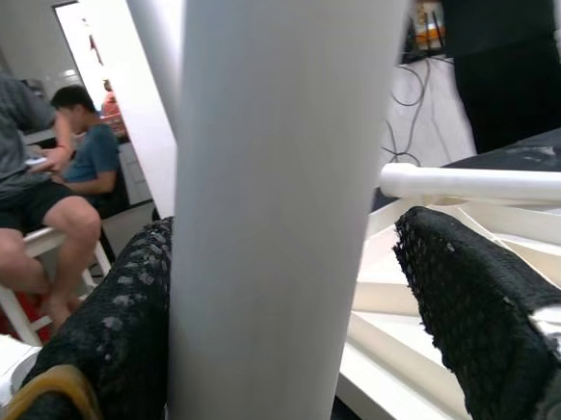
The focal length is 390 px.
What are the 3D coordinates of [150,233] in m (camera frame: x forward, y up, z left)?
(0.078, -0.005, 0.027)

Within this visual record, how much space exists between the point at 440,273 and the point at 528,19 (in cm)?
112.1

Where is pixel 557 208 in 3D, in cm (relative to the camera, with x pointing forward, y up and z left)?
(35.8, 0.2, -25.5)

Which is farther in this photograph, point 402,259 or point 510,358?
point 402,259

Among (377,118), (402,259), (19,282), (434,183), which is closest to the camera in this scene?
(377,118)

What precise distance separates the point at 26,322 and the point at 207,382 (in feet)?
3.521

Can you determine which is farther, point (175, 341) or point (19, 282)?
point (19, 282)

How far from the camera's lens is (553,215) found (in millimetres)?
350

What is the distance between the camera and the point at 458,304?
72 mm

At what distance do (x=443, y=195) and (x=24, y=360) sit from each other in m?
0.406

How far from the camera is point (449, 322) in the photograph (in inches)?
2.94

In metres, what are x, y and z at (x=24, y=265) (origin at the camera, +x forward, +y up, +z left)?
(0.895, -0.132, 0.613)

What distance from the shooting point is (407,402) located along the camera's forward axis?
22.0 cm

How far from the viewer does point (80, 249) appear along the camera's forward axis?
95.9cm

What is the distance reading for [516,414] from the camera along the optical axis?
6.0 cm

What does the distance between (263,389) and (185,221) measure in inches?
1.16

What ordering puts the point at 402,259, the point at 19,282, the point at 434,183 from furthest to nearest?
the point at 19,282, the point at 434,183, the point at 402,259

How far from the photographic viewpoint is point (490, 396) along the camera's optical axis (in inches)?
2.51

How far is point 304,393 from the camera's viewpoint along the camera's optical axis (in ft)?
0.215

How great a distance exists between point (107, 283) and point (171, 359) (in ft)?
0.057

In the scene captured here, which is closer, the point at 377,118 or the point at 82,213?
the point at 377,118

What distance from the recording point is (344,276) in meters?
0.062

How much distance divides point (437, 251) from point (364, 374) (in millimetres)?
191
